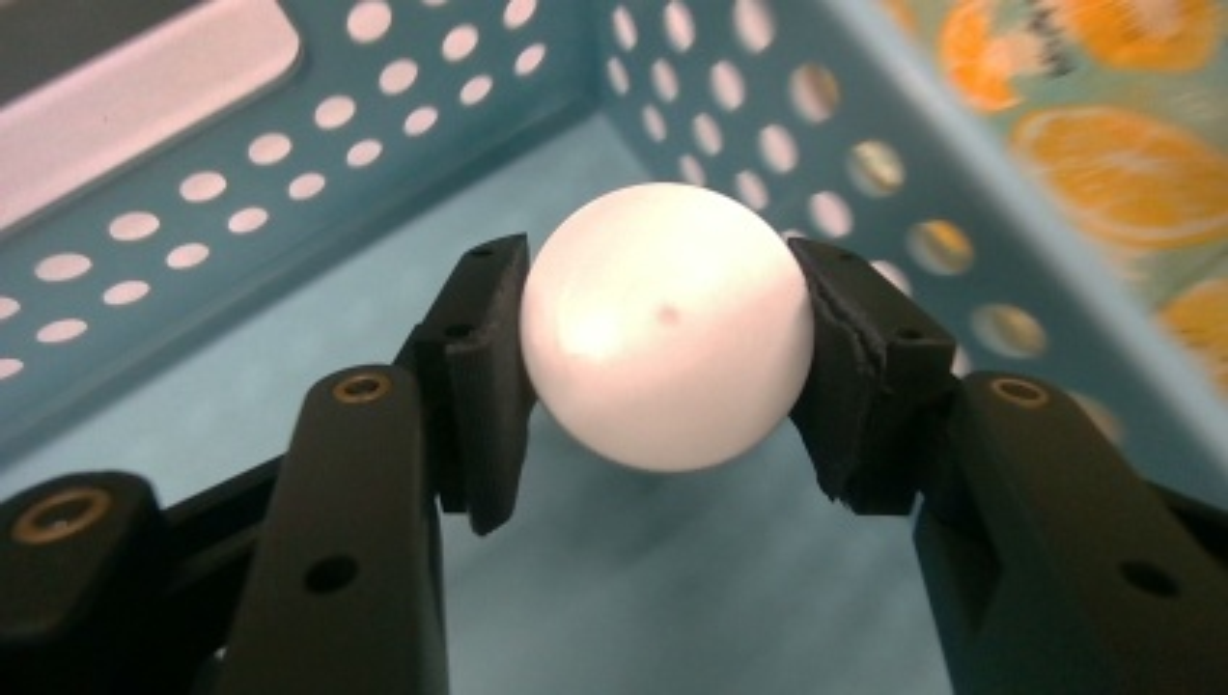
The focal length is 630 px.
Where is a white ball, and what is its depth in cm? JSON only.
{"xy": [667, 322], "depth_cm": 7.7}
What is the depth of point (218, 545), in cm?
6.7
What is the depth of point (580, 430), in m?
0.078
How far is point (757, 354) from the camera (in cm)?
7.8
